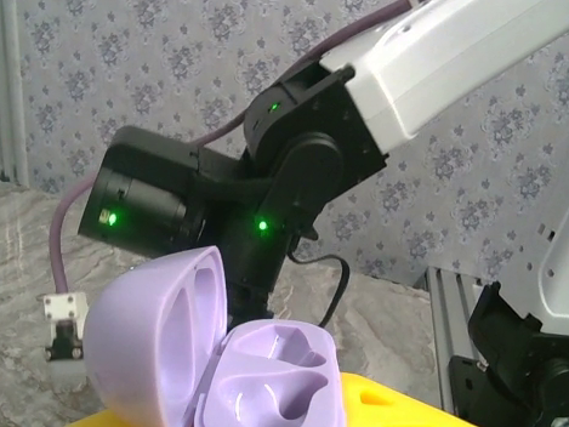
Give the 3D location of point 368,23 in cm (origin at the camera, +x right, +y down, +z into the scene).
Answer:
(4.8, -11.0, 28.1)

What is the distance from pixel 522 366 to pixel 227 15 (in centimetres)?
55.9

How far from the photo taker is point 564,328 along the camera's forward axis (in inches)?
14.04

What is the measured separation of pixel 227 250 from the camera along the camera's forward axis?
0.282 metres

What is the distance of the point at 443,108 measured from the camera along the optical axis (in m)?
0.269

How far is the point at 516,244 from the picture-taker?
2.298ft

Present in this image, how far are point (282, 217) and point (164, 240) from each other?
0.069 meters

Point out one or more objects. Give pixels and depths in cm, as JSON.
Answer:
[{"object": "open lilac charging case", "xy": [262, 416], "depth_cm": 6.9}]

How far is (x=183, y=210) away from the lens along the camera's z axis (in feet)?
0.888

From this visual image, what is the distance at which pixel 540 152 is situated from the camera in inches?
25.55

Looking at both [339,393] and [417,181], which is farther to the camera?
[417,181]

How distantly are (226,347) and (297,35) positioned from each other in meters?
0.633

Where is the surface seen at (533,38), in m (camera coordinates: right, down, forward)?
(0.133, -0.094, 0.263)

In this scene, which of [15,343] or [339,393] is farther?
[15,343]

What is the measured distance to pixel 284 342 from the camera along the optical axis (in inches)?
3.59

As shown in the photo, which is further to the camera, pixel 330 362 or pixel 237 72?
pixel 237 72

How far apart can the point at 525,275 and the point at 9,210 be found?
664 mm

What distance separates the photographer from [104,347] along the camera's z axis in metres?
0.059
